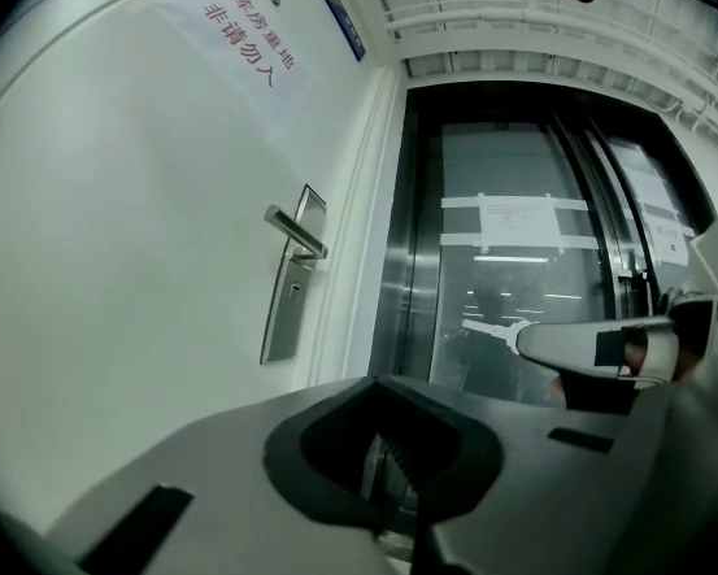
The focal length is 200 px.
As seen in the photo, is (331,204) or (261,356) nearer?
(261,356)

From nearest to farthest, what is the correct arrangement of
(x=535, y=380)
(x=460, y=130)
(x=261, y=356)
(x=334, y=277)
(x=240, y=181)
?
(x=240, y=181)
(x=261, y=356)
(x=334, y=277)
(x=535, y=380)
(x=460, y=130)

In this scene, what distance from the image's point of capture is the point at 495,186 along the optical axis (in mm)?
662

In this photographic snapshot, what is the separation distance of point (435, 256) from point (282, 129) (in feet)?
2.054

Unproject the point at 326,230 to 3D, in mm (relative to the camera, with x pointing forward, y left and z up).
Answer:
(399, 69, 119)

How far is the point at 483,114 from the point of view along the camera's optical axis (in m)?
0.771

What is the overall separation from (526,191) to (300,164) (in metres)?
0.866

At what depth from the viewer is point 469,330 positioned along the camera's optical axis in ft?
1.979

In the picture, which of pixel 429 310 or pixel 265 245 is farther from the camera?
pixel 429 310

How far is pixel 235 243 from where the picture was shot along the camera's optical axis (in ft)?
0.799

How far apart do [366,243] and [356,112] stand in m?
0.411

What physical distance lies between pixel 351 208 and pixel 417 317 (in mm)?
447

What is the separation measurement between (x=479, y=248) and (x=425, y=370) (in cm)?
48.9

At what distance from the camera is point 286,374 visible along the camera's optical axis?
33.0 centimetres

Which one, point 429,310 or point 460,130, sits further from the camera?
point 460,130

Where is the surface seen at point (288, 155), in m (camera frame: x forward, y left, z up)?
(0.294, 0.125, 0.230)

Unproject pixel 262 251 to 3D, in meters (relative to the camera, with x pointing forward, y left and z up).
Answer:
(0.286, 0.149, 0.055)

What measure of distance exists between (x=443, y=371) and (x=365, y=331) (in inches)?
12.66

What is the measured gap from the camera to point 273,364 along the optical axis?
1.003ft

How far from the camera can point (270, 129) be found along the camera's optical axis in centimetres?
25.0

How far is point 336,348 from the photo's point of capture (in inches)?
15.26

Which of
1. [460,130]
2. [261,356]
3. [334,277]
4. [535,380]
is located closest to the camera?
[261,356]

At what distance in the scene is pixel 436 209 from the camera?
0.745m
